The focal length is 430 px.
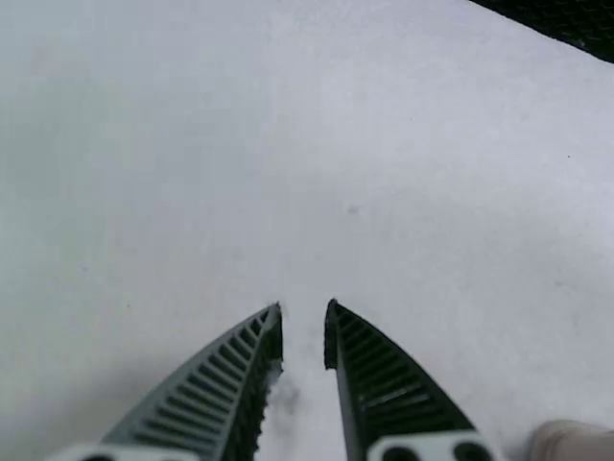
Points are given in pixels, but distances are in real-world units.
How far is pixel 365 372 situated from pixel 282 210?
0.358 ft

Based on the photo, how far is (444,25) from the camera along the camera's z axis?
26.4 cm

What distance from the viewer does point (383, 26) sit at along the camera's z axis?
25.6cm

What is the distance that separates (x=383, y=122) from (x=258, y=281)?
0.108m

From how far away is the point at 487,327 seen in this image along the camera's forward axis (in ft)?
0.615

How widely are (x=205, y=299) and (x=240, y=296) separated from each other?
0.014 m

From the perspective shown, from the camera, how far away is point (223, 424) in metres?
0.084

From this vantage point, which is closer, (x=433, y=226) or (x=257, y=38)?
(x=433, y=226)

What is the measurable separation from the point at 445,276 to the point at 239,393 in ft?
0.421

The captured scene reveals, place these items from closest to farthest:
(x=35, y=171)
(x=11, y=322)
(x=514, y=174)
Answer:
(x=11, y=322) < (x=35, y=171) < (x=514, y=174)

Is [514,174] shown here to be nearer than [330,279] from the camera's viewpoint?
No

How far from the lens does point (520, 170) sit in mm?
227

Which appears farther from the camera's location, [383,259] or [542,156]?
[542,156]

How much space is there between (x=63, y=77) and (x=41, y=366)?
13.4 centimetres

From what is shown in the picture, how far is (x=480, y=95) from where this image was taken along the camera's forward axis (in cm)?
24.5

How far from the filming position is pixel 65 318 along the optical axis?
0.162 metres

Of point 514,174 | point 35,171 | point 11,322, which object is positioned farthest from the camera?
point 514,174

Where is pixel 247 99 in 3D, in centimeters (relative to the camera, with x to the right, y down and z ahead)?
(-2.9, -6.5, 21.9)

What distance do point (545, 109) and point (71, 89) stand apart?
251mm

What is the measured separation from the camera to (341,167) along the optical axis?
0.210 metres

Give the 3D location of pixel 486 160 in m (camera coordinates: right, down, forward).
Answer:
(0.094, -0.035, 0.226)

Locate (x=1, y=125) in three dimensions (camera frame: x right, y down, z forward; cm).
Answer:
(-13.5, -4.6, 19.1)

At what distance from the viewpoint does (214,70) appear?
8.78 inches
